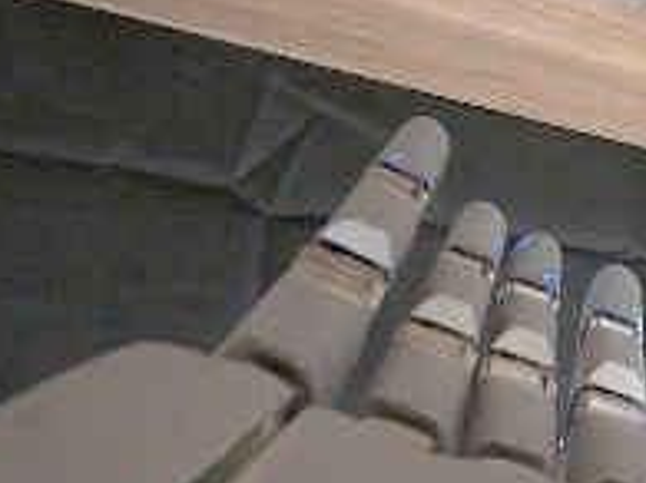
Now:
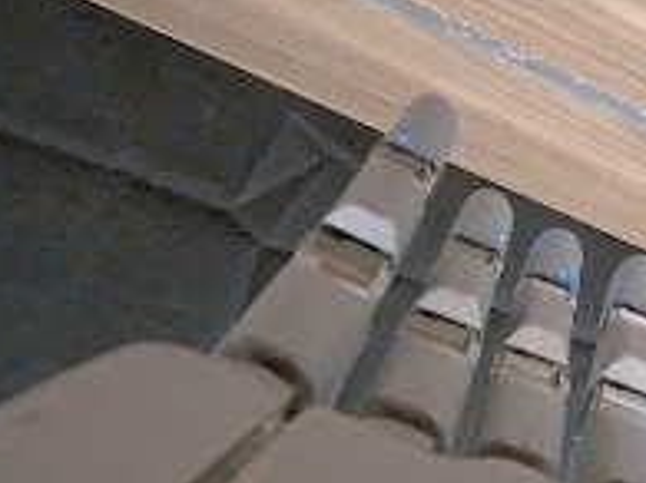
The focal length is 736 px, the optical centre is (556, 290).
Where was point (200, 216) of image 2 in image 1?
[201, 197]
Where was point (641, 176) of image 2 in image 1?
[637, 63]
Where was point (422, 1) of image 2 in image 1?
out of view
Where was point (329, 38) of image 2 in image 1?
out of view
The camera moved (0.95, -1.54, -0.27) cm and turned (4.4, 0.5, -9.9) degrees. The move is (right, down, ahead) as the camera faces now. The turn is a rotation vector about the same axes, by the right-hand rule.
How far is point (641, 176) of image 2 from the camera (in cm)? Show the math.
Same point in image 1: (637, 63)
Lens distortion: small, but non-square pixels can throw off triangulation
Estimated depth ~ 40.3 cm
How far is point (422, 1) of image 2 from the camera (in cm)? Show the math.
Same point in image 1: out of view, so can't triangulate
Estimated depth ~ 28.8 cm
